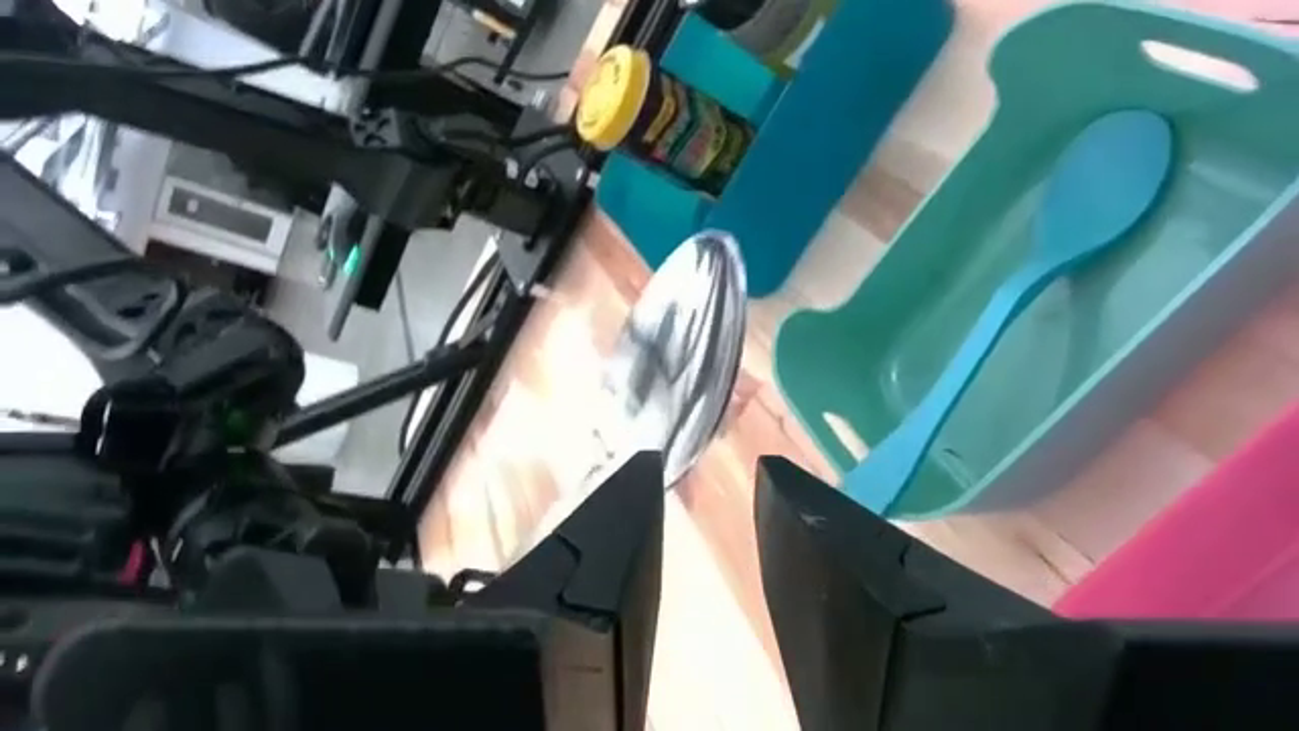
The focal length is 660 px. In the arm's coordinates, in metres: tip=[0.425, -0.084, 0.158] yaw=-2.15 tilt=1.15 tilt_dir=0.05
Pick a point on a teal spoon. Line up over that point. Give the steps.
Teal spoon: pixel (1036, 264)
Going straight down, the gripper lands at: (1120, 581)
Offset right in the image ≈ 0.013 m, ignoring height (the point only appears left of the landing spot because of the viewpoint)
Offset up in the image ≈ 0.097 m
Image right, in the arm's axes = (cos(yaw), sin(yaw)) = (cos(-2.15), sin(-2.15)) = (-0.547, -0.837)
Image up, in the arm's axes = (-sin(yaw), cos(yaw)) = (0.837, -0.547)
Move = offset right × image right + offset up × image up = 0.013 × (-0.547, -0.837) + 0.097 × (0.837, -0.547) = (0.074, -0.064) m
Target = tip + move = (0.425, -0.084) + (0.074, -0.064) = (0.499, -0.148) m
Distance to move = √(0.074² + (-0.064)²) = 0.098 m
Lined up to begin with (within 0.02 m)? 0.098 ≥ 0.02, so no
